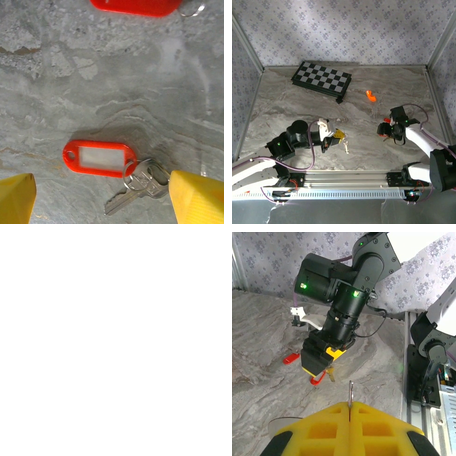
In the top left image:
The distance from the table at (20, 70) to the red-tagged key at (99, 158) is 7.8 centimetres.
The spot at pixel (223, 23) sits 8.8 centimetres from the camera.
The red-tagged key at (99, 158) lies at roughly 11.6 centimetres from the camera.
The depth of the table at (20, 70) is 11.7 centimetres.
Looking through the camera, the spot at pixel (180, 46) is about 9.4 centimetres away.
From the lens, the silver metal key at (137, 186) is about 11.4 centimetres away.
The spot at pixel (56, 15) has a depth from the camera of 10.4 centimetres.
